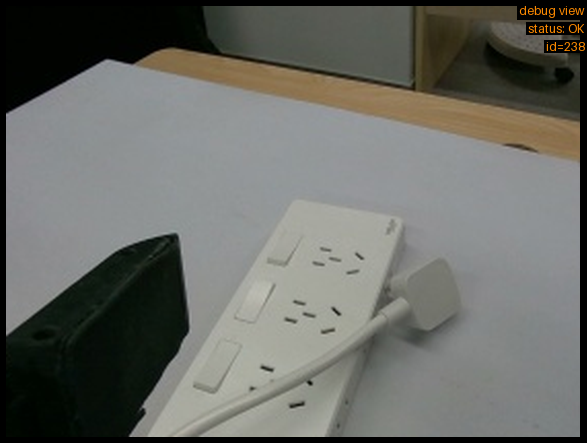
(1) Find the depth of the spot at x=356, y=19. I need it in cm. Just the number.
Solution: 143.8
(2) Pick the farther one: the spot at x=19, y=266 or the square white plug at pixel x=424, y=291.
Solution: spot at x=19, y=266
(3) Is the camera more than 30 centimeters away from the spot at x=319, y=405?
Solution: no
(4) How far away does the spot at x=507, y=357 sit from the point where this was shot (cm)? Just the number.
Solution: 24.4
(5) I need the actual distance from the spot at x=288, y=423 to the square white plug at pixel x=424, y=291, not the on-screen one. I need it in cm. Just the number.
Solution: 10.2
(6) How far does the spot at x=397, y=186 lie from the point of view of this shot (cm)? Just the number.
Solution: 36.5
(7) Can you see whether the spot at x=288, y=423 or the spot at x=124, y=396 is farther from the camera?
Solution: spot at x=288, y=423
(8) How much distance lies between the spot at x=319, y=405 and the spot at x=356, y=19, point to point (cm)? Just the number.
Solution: 144.2
